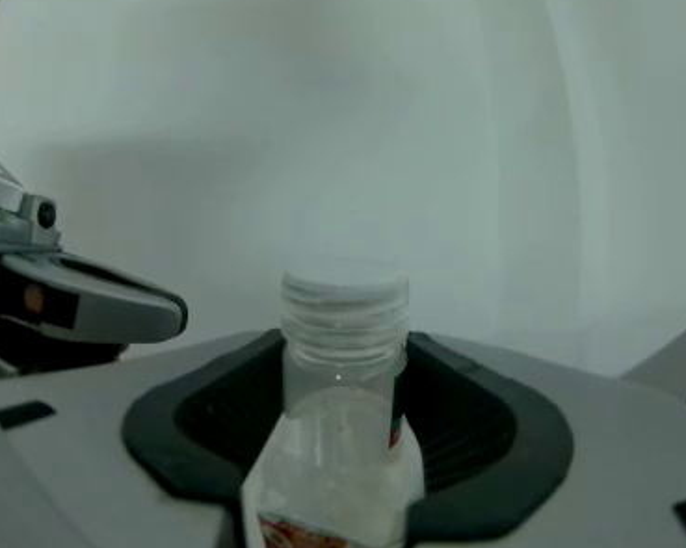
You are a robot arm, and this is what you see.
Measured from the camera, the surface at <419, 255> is 40.8 cm away.
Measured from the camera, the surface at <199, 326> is 34.5 cm away.
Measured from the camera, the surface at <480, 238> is 43.1 cm away.
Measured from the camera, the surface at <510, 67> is 33.9 cm away.
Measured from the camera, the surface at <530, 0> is 25.8 cm away.
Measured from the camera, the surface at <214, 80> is 28.5 cm away.
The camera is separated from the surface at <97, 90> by 24.2 cm.
